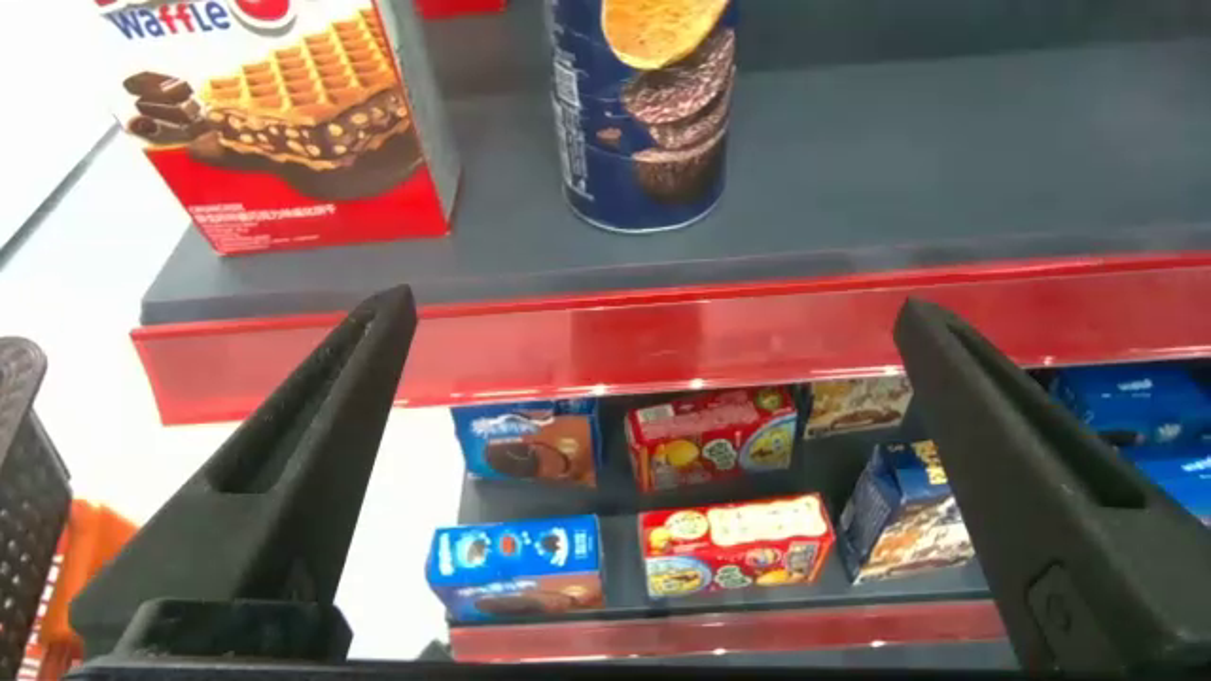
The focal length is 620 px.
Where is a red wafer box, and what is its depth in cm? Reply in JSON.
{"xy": [721, 547], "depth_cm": 46.8}
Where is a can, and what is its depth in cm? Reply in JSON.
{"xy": [640, 50], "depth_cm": 18.3}
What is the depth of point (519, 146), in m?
0.28
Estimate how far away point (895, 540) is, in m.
0.45
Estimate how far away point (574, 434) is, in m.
0.54
